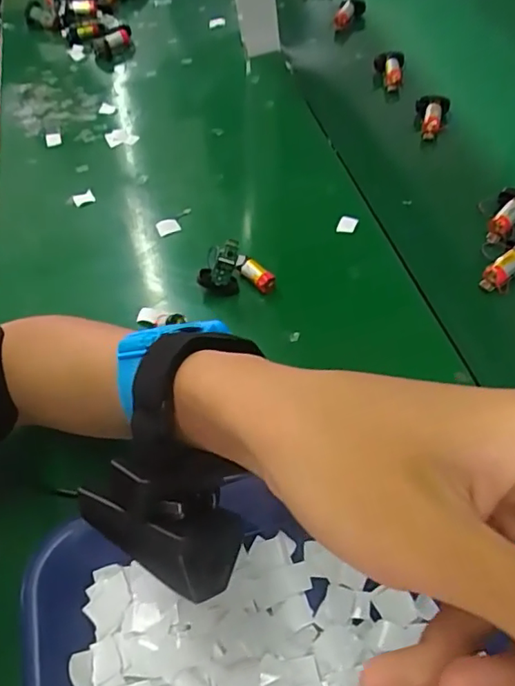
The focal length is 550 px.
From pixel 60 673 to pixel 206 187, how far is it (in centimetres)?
40.6

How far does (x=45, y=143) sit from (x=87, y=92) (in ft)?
0.336

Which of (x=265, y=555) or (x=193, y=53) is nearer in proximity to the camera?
(x=265, y=555)

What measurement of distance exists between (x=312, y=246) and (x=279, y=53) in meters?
0.326

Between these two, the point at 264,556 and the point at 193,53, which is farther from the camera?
the point at 193,53

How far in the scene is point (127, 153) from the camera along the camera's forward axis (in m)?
0.581

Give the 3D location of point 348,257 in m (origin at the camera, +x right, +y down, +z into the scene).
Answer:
(0.080, -0.075, 0.480)

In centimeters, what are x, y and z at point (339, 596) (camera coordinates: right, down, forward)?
(4.6, 14.1, 30.4)

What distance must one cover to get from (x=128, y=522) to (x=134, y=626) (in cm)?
12.5

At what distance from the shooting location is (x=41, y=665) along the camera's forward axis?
274mm

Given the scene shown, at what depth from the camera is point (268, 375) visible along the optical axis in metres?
0.181

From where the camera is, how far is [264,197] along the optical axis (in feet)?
1.738

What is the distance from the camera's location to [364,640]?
0.948 feet

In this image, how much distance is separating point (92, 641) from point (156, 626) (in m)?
0.035

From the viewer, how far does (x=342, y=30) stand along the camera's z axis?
2.331ft

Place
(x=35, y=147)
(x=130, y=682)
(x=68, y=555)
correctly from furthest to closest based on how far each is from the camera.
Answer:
(x=35, y=147)
(x=68, y=555)
(x=130, y=682)

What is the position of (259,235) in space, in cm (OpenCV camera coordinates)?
(0.2, -10.0, 51.1)

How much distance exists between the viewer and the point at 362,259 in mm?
476

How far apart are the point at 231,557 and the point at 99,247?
0.367m

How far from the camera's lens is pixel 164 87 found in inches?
25.13

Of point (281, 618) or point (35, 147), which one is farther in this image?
point (35, 147)

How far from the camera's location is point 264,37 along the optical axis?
67.3 cm

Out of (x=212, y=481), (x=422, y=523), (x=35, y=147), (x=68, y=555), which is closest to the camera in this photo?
(x=422, y=523)
